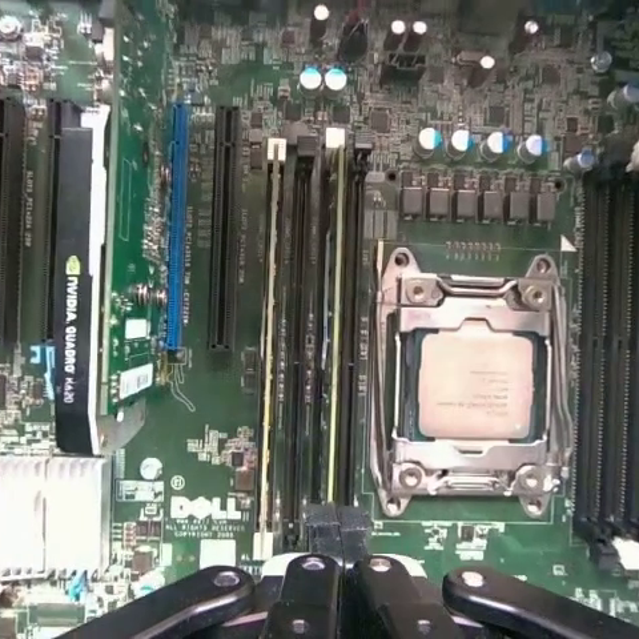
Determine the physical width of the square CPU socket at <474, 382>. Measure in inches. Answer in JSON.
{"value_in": 1.7}

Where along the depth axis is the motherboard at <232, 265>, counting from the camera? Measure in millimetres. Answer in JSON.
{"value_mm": 197}

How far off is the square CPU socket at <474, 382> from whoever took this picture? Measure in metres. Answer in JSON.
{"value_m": 0.198}

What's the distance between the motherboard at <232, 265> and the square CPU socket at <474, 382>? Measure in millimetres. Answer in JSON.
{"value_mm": 101}

